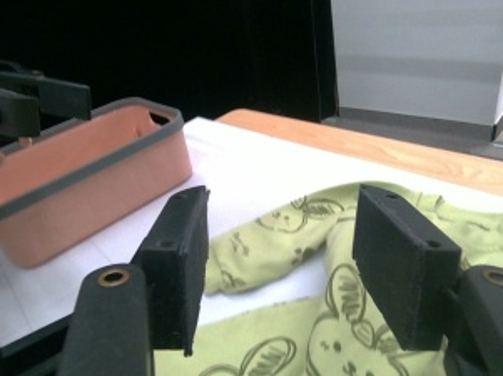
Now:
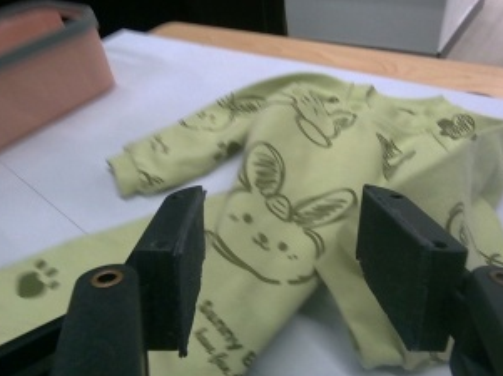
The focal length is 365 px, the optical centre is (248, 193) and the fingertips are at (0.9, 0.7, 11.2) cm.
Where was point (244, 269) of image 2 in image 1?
out of view
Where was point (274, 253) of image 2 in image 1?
out of view
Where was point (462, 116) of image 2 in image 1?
out of view
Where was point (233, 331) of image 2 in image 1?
out of view
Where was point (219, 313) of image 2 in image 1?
out of view
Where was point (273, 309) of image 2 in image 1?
out of view
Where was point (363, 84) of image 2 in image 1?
[432, 194]
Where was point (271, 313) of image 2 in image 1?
out of view
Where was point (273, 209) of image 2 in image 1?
[358, 336]
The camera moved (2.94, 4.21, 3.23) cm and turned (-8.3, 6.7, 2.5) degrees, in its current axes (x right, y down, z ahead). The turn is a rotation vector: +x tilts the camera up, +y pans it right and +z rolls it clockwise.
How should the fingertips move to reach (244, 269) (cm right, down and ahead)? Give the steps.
In image 1: out of view, so can't triangulate
Depth by eye ≈ 17.5 cm
Right of the camera = (x - centre x) · depth / focal length = (244 - 248) · 17.5 / 365 = -0.2 cm
Down from the camera = (y - centre y) · depth / focal length = (269 - 193) · 17.5 / 365 = 3.6 cm
From the fingertips = (right, down, depth) - fingertips = (-0.2, 3.6, 17.5) - (0.9, 0.7, 11.2) = (-1.1, 2.9, 6.3) cm
Between the fingers? no
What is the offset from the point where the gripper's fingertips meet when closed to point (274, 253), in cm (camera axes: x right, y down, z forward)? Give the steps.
In image 1: out of view, so can't triangulate
Depth by eye ≈ 18.6 cm
Right of the camera = (x - centre x) · depth / focal length = (274 - 248) · 18.6 / 365 = 1.3 cm
Down from the camera = (y - centre y) · depth / focal length = (253 - 193) · 18.6 / 365 = 3.1 cm
From the fingertips = (right, down, depth) - fingertips = (1.3, 3.1, 18.6) - (0.9, 0.7, 11.2) = (0.4, 2.4, 7.4) cm
Between the fingers? no
